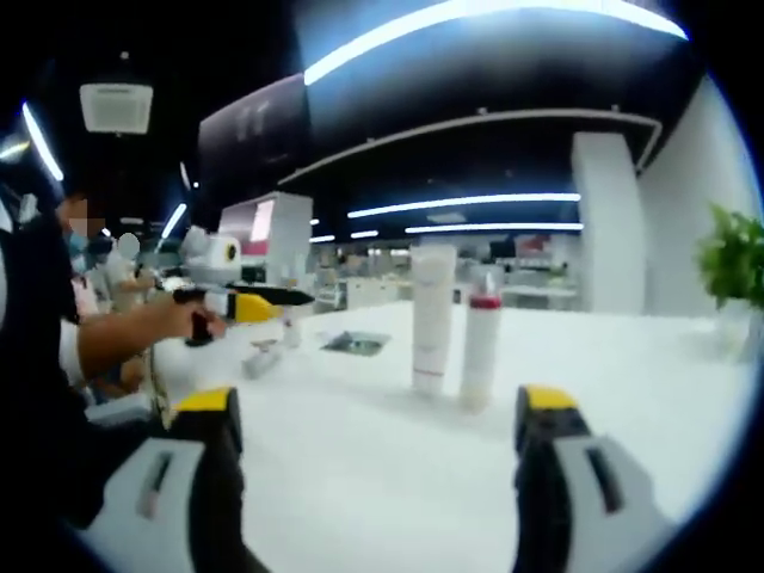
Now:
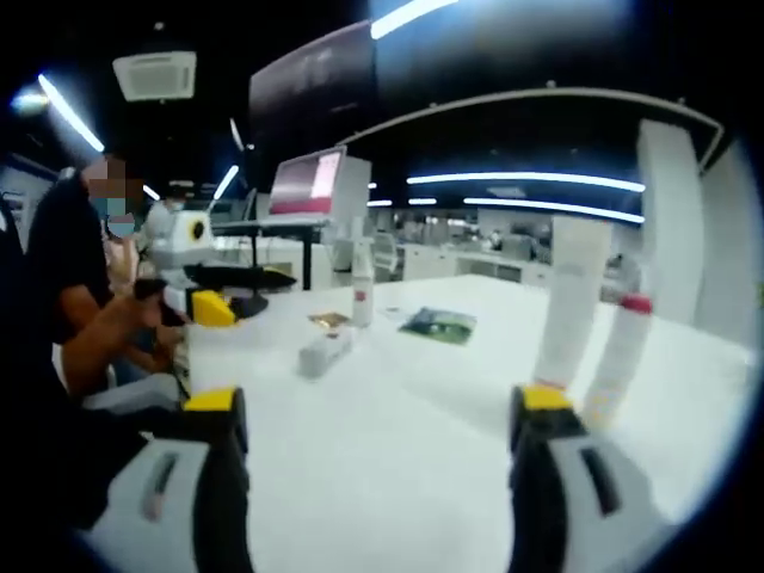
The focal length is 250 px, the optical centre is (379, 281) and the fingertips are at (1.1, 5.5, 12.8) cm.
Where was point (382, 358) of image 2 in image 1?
[308, 371]
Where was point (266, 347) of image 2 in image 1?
[218, 367]
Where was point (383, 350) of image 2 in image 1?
[309, 364]
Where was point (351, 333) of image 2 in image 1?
[280, 350]
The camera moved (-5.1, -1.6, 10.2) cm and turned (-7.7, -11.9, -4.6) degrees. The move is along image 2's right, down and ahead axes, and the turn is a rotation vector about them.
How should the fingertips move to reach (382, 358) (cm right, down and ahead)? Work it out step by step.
Same point in image 1: (308, 371)
Lens distortion: too large to triangulate
Depth by eye ~ 30.7 cm
Right of the camera ~ 0.4 cm
Down from the camera ~ 9.7 cm
Offset = (right, down, depth) - fingertips = (0.4, 9.7, 30.7) - (1.1, 5.5, 12.8) = (-0.7, 4.2, 17.9) cm
Would the fingertips close on that exact spot? no
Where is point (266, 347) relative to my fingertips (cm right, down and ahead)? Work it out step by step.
Same point in image 1: (218, 367)
Lens distortion: too large to triangulate
Depth by eye ~ 30.1 cm
Right of the camera ~ -15.0 cm
Down from the camera ~ 8.8 cm
Offset = (right, down, depth) - fingertips = (-15.0, 8.8, 30.1) - (1.1, 5.5, 12.8) = (-16.1, 3.3, 17.3) cm
Would the fingertips close on that exact spot? no
